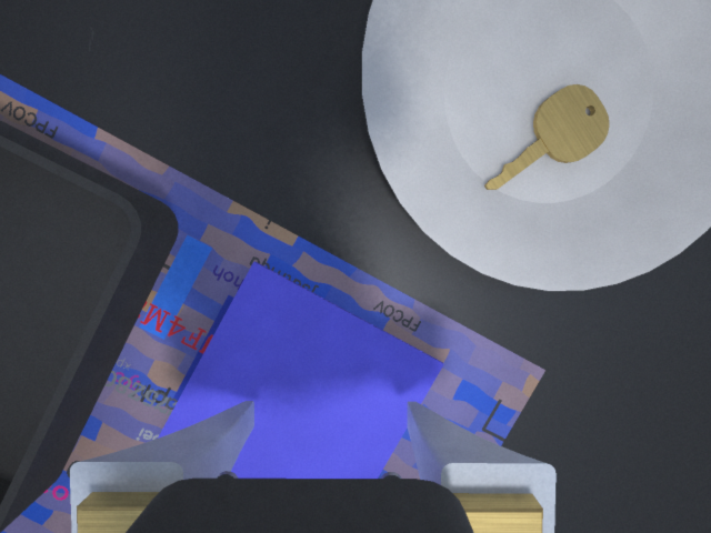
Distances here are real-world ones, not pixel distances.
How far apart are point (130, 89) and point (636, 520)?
0.942 ft

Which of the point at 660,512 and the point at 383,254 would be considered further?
the point at 660,512

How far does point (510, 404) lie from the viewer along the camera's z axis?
0.570 feet

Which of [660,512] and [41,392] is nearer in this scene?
[41,392]

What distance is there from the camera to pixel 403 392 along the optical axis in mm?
167

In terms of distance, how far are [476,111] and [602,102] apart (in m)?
0.052

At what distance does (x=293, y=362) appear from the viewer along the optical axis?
0.163 metres

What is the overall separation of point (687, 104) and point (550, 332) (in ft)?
0.345

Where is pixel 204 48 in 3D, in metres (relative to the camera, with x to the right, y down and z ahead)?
(-0.058, -0.084, 0.152)

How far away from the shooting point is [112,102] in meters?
0.152

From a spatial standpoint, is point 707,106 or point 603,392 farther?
point 603,392

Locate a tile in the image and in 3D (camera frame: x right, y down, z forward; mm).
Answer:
[306,383], at (-21, 49, 164)

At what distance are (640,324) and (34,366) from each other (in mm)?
253

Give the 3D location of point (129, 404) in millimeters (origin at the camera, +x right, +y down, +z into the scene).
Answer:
(-93, 57, 163)

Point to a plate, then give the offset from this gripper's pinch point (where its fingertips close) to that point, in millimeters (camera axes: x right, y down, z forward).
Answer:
(486, 101), offset (61, -120, 10)

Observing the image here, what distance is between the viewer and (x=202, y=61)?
15.2 cm

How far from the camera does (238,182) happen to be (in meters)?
0.158

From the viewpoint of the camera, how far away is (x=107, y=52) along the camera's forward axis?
150 millimetres

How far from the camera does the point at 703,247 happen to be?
6.81 inches

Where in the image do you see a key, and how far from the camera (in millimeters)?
(561, 131), 156 millimeters
